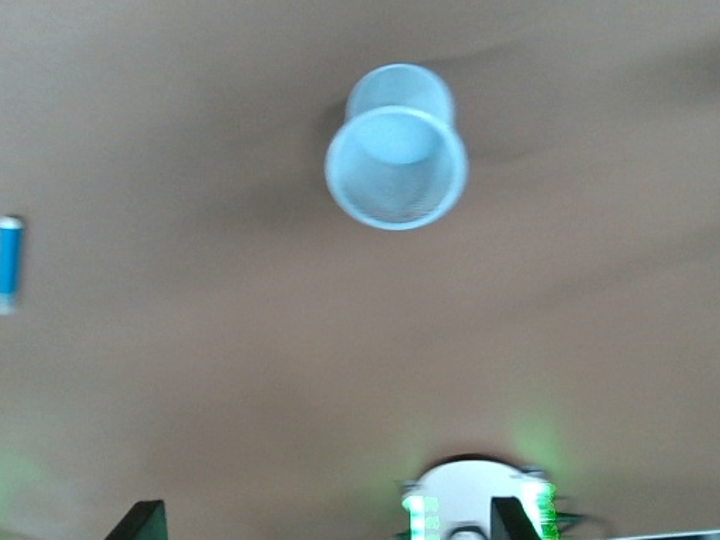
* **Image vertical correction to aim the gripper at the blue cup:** Up
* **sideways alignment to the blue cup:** Right: 1.5 inches
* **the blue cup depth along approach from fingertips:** 12.1 inches
